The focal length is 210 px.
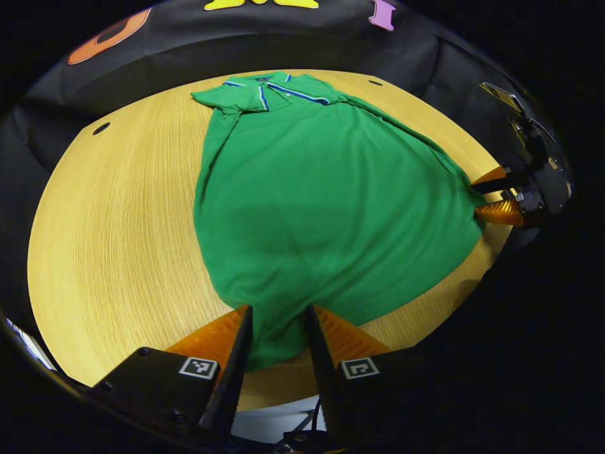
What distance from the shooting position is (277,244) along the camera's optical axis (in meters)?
0.15

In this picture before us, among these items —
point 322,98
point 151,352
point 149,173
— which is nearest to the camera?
point 151,352

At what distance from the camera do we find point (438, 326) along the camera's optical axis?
0.14 metres

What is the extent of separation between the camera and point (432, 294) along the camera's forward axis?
0.496ft

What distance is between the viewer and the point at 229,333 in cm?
9.3

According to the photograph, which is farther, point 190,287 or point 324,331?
point 190,287

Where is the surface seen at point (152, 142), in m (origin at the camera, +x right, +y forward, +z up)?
(-0.201, 0.197, 0.135)

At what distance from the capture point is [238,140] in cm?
20.1

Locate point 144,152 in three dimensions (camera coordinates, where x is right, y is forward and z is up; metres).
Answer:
(-0.202, 0.186, 0.113)

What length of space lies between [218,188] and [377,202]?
0.14 metres

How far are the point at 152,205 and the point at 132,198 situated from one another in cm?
3.6

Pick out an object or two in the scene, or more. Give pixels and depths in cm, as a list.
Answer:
- round wooden table (114,239): 12.8 cm
- green shirt (322,195): 17.3 cm

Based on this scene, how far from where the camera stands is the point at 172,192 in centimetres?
16.1

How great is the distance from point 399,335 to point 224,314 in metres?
0.14

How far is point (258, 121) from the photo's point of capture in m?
0.23

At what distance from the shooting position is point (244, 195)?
0.541ft

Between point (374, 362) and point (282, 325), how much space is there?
0.08 meters

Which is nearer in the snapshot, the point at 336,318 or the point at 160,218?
the point at 336,318
